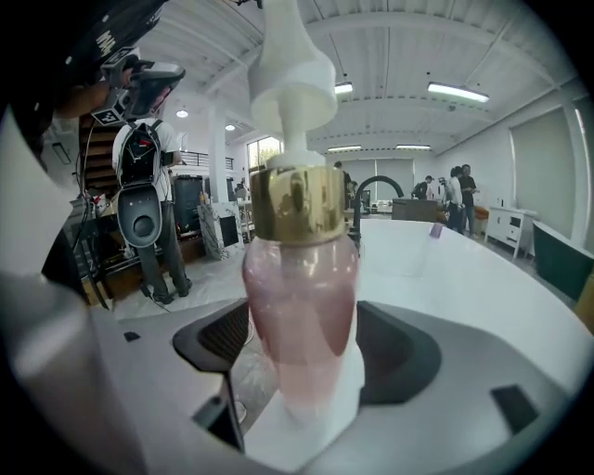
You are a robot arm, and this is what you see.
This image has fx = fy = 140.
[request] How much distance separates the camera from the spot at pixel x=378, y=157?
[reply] about 16.4 ft
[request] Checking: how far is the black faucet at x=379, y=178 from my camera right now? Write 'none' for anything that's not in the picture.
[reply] about 1.8 ft
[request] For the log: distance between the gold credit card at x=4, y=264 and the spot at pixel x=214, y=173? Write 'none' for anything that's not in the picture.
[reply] none
